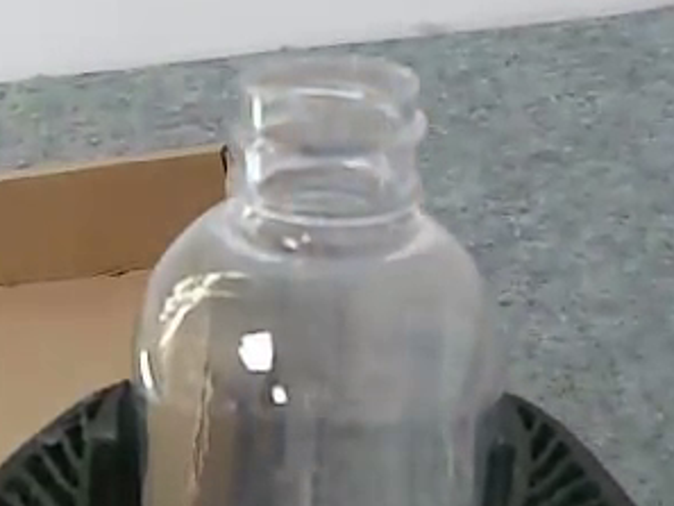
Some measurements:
Of the surface at 234,12 and the surface at 157,228, the camera is farther from the surface at 234,12.
Relative to the camera, the surface at 19,162 sits at a depth of 45.4cm.
Between the surface at 652,475 and the surface at 632,46, the one closer to the camera is the surface at 652,475.
